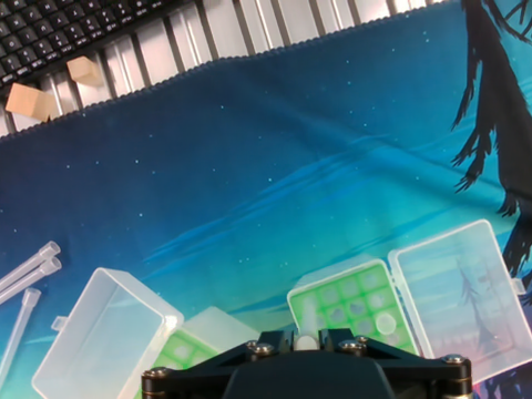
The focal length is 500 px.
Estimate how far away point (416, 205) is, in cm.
54.4
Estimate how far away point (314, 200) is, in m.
0.549
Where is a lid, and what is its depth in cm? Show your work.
Position in the image: (451, 275)
Endpoints: (438, 237), (489, 377)
Span in the image = sqrt((489 - 438)**2 + (377 - 237)**2) = 149 px
Physical span ~ 15.9 cm
Distance = focal length * physical span / span in the image = 500 * 15.9 / 149 = 53.4 cm
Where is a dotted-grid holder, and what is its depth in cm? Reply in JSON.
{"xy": [353, 298], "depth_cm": 41.4}
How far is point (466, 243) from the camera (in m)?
0.541
